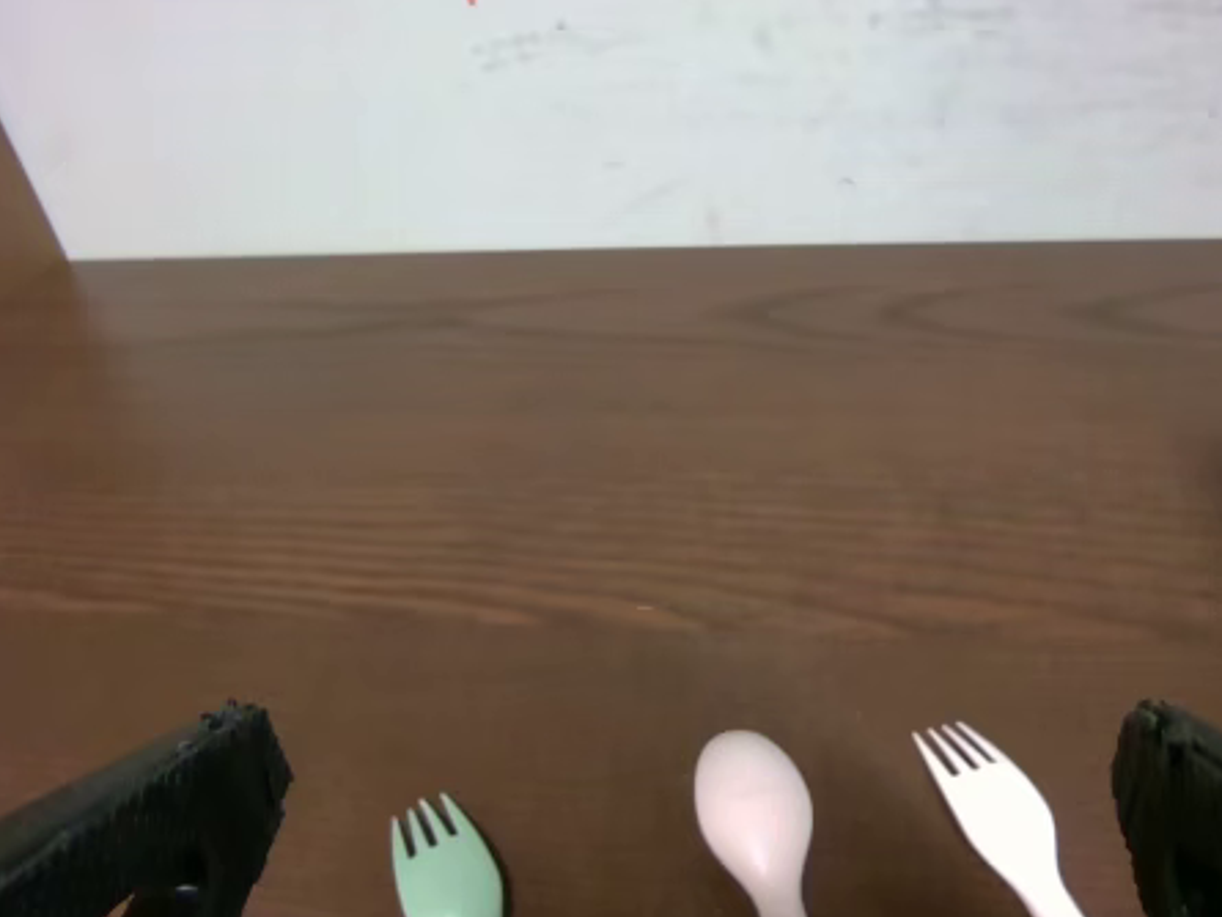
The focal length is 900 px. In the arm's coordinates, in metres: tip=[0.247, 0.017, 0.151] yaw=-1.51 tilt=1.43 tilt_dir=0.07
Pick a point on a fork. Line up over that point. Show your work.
Fork: at (1000, 811)
Spot straight below the gripper: below the image
Gap right in the image ≈ 0.083 m
Gap up in the image ≈ 0.091 m
Image right, in the arm's axes = (cos(yaw), sin(yaw)) = (cos(-1.51), sin(-1.51)) = (0.061, -0.998)
Image up, in the arm's axes = (-sin(yaw), cos(yaw)) = (0.998, 0.061)
Move = gap right · image right + gap up · image up = 0.083 · (0.061, -0.998) + 0.091 · (0.998, 0.061) = (0.096, -0.077) m
Goal = tip + move = (0.247, 0.017) + (0.096, -0.077) = (0.343, -0.060) m
Distance to move = √(0.096² + (-0.077)²) = 0.123 m
Lined up already (within 0.02 m)? 0.123 ≥ 0.02, so no
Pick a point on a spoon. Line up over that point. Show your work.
Spoon: at (751, 794)
Spot straight below the gripper: below the image
Gap right in the image ≈ 0.012 m
Gap up in the image ≈ 0.097 m
Image right, in the arm's axes = (cos(yaw), sin(yaw)) = (cos(-1.51), sin(-1.51)) = (0.061, -0.998)
Image up, in the arm's axes = (-sin(yaw), cos(yaw)) = (0.998, 0.061)
Move = gap right · image right + gap up · image up = 0.012 · (0.061, -0.998) + 0.097 · (0.998, 0.061) = (0.098, -0.006) m
Goal = tip + move = (0.247, 0.017) + (0.098, -0.006) = (0.345, 0.011) m
Distance to move = √(0.098² + (-0.006)²) = 0.098 m
Lined up already (within 0.02 m)? 0.098 ≥ 0.02, so no
